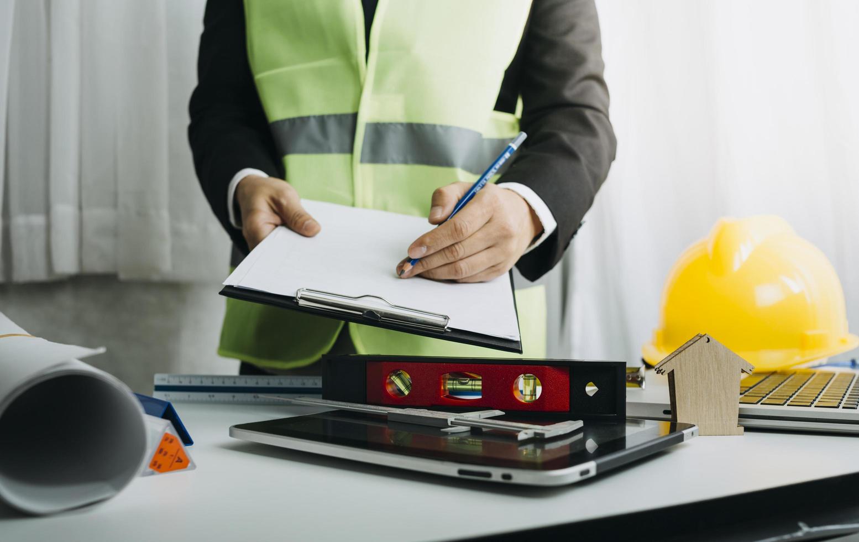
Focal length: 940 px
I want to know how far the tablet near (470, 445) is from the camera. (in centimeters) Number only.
55.8
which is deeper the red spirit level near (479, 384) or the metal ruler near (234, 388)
metal ruler
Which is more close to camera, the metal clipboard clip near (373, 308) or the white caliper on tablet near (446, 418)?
white caliper on tablet
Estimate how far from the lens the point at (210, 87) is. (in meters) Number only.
1.118
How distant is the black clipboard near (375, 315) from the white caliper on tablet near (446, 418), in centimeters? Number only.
13.1
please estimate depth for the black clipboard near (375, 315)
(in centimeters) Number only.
70.6
